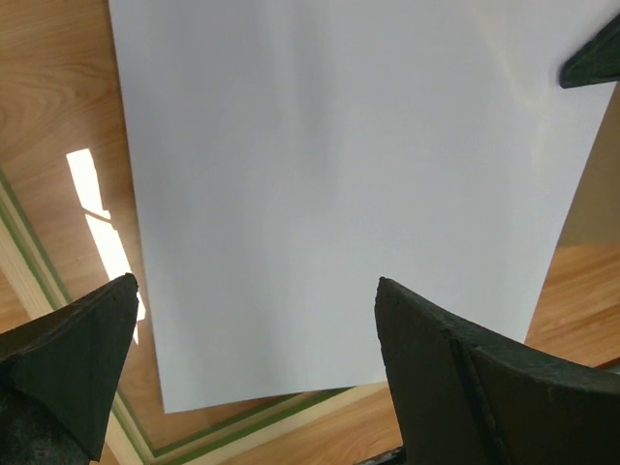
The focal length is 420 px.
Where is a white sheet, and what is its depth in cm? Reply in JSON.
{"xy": [360, 133], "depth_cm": 28.4}
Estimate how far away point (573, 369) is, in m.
0.07
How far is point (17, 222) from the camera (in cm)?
26.3
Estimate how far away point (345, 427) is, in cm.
38.4
